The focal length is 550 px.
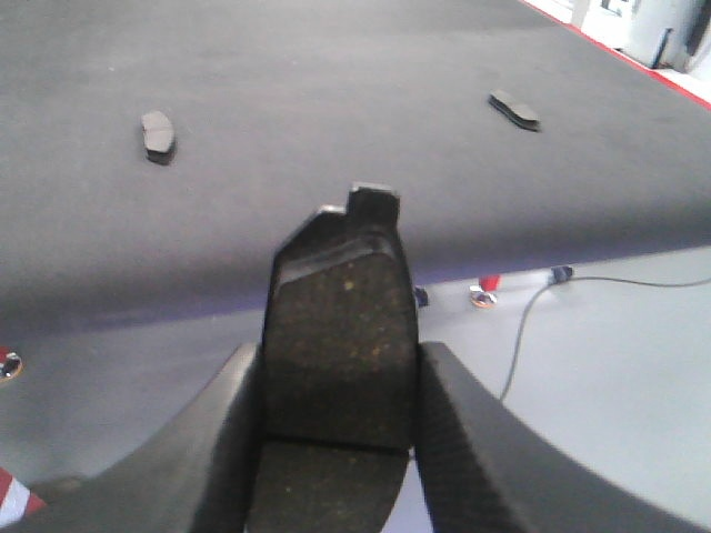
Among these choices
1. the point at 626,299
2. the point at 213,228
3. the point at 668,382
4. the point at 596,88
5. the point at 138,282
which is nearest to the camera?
the point at 138,282

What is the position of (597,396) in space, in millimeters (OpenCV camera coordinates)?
(718, 429, 1540)

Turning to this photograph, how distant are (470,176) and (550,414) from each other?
1066mm

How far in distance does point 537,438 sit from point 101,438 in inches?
56.60

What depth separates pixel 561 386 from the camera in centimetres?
156.0

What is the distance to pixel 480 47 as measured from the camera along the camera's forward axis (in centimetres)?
101.3

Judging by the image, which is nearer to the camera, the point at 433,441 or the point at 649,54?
the point at 433,441

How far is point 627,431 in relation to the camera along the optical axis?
145.7cm

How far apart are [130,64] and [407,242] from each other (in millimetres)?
576

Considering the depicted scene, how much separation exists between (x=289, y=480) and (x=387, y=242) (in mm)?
51

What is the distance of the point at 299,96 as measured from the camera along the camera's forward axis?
0.795 meters

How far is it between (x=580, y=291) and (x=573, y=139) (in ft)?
4.235

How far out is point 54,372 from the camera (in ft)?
4.761

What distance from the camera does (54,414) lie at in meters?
1.355

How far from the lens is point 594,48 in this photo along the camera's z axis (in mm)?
1034

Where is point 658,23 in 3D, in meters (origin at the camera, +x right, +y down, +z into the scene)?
(0.951, -0.658, 1.642)

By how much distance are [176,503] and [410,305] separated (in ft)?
0.204

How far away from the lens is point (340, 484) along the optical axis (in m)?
0.113

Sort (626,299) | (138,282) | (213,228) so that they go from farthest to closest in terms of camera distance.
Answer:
1. (626,299)
2. (213,228)
3. (138,282)

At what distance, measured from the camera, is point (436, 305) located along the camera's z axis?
5.806 feet

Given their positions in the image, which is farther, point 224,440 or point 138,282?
point 138,282

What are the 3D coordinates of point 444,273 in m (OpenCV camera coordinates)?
(0.115, 0.033, 0.599)

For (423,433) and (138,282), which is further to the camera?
(138,282)
